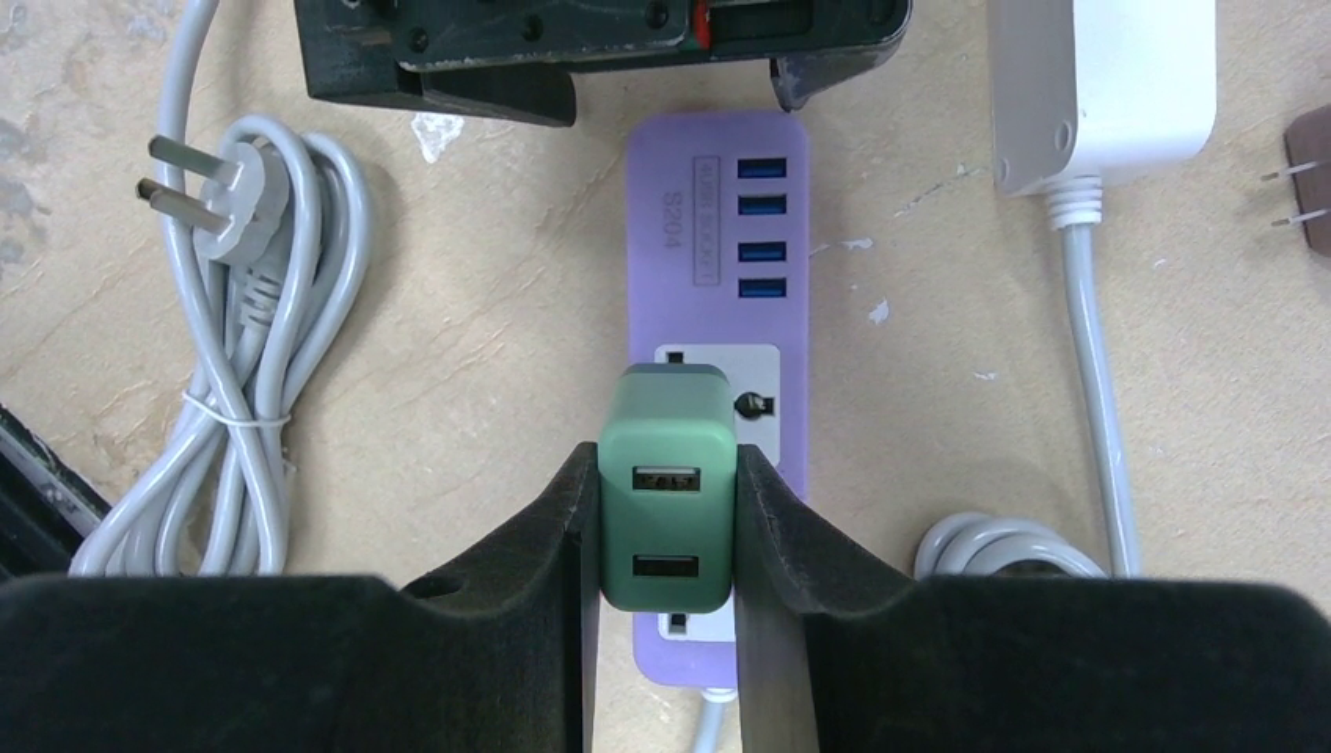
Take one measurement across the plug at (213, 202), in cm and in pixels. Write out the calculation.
Physical span ≈ 2.9 cm
Edge pixels: (209, 260), (218, 156)
Apparent span = √((218 - 209)² + (260 - 156)²) = 104 px
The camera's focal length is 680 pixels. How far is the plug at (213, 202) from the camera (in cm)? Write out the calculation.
Depth = focal length · physical span / apparent span = 680 · 2.9 / 104 = 19.0 cm
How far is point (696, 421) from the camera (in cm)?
12.1
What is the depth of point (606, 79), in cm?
21.0
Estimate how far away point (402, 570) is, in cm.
23.1
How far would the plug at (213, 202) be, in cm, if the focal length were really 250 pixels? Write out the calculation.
Depth = focal length · physical span / apparent span = 250 · 2.9 / 104 = 7.0 cm
